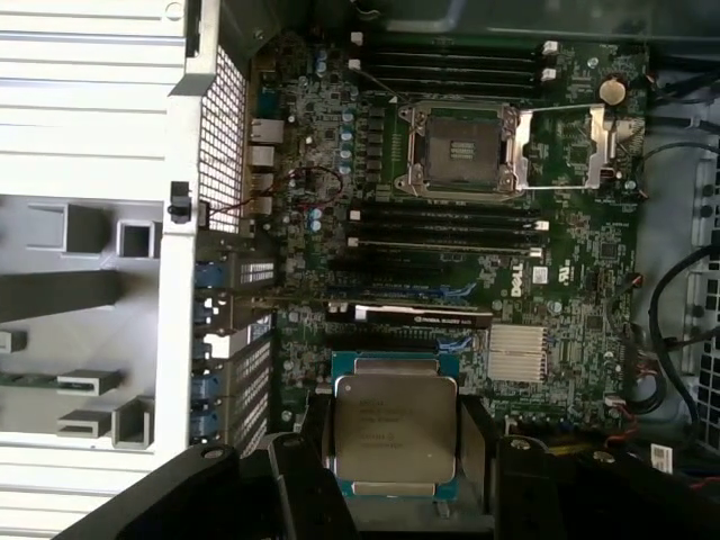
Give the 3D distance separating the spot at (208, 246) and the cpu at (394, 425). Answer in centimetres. 16.0 centimeters
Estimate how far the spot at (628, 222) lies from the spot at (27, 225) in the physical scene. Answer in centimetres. 50.4 centimeters
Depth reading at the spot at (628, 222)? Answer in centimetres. 35.4 centimeters
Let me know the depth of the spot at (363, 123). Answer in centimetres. 35.4 centimeters
